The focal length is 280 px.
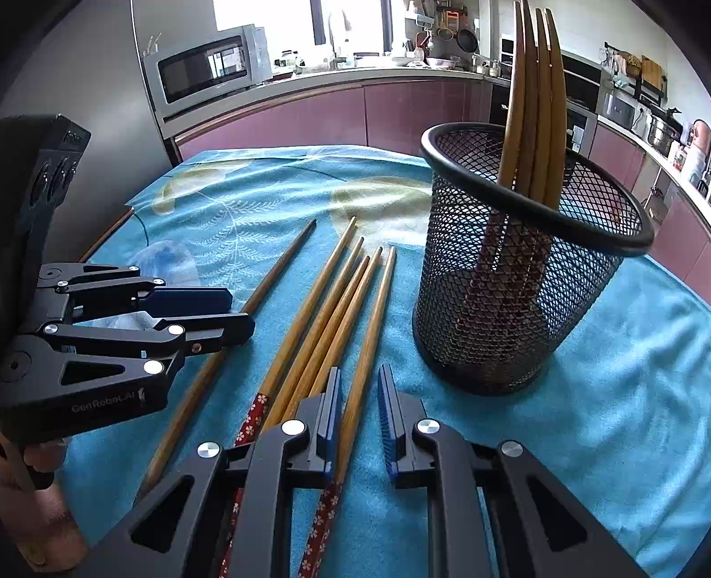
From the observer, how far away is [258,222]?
0.727 ft

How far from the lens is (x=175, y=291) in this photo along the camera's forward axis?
5.26 inches

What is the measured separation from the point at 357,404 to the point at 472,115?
2.240 meters

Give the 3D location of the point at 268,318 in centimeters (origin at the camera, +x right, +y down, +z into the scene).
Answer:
(-5.1, 1.7, 15.6)

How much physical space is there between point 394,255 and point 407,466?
0.137m

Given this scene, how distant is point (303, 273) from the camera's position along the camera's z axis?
0.586 ft

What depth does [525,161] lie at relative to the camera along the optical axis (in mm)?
93

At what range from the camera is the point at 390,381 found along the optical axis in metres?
0.105

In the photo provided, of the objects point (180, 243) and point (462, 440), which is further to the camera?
point (180, 243)

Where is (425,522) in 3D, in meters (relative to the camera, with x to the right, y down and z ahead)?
(0.028, 0.093, 0.078)

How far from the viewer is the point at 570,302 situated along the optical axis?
69mm

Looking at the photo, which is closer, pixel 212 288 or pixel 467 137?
pixel 467 137

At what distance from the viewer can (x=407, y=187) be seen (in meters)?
0.237

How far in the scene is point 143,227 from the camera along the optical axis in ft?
0.855

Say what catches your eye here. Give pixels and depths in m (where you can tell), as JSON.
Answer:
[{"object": "black mesh holder", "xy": [512, 303]}, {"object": "darker single chopstick", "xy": [266, 285], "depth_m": 0.171}, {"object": "microwave", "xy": [203, 69]}]

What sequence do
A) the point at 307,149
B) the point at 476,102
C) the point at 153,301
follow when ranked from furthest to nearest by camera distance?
1. the point at 476,102
2. the point at 307,149
3. the point at 153,301

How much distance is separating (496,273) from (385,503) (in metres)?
0.096

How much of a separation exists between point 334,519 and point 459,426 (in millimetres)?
68
